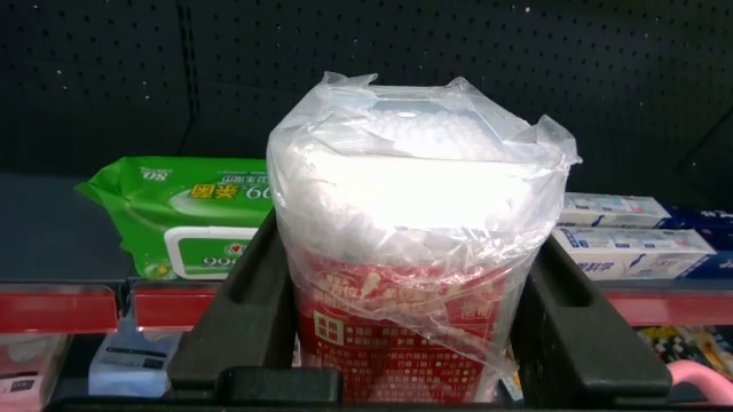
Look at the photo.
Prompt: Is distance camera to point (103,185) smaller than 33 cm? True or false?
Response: true

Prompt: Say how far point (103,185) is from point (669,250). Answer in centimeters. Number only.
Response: 50.7

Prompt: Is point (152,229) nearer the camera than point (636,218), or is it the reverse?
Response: point (152,229)

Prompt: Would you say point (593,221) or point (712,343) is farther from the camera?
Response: point (712,343)

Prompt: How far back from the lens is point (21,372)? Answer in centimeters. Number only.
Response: 57.4

